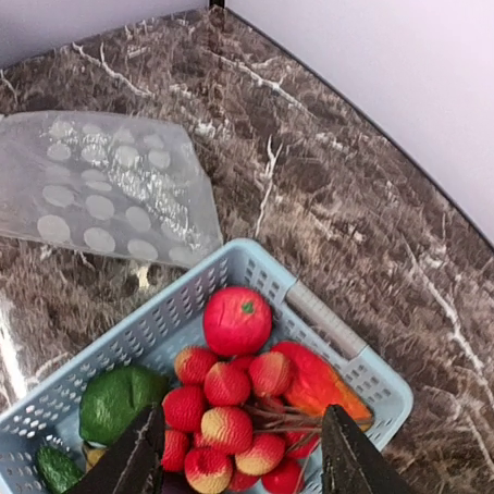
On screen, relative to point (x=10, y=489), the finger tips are higher.
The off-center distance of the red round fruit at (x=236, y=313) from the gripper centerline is 0.006 m left.
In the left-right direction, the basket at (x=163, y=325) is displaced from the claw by 0.072 m left.
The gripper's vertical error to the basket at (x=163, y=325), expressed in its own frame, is 0.128 m down.
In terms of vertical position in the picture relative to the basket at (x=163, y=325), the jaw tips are further down.
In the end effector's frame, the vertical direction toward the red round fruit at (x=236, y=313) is down.
